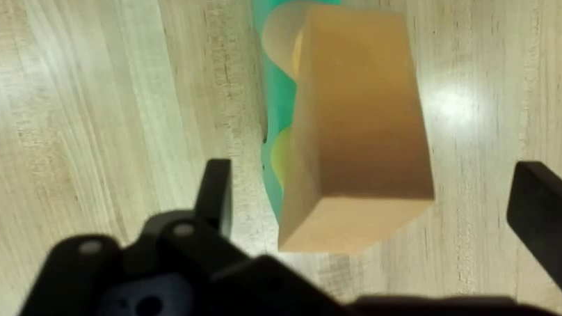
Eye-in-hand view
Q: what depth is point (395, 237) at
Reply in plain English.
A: The depth of point (395, 237) is 41.4 cm.
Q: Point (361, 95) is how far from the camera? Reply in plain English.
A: Along the camera's viewing axis, point (361, 95) is 16.6 cm out.
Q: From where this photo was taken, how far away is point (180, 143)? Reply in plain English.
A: From where the picture was taken, point (180, 143) is about 35.4 cm away.
